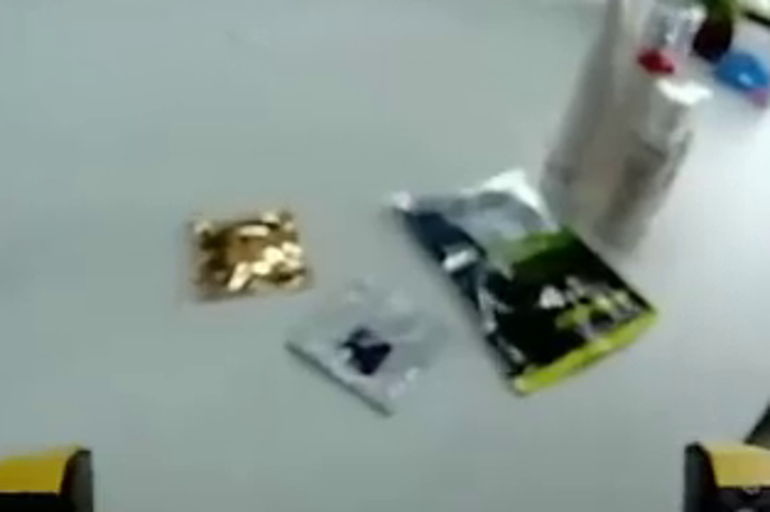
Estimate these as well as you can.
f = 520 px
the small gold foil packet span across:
65mm
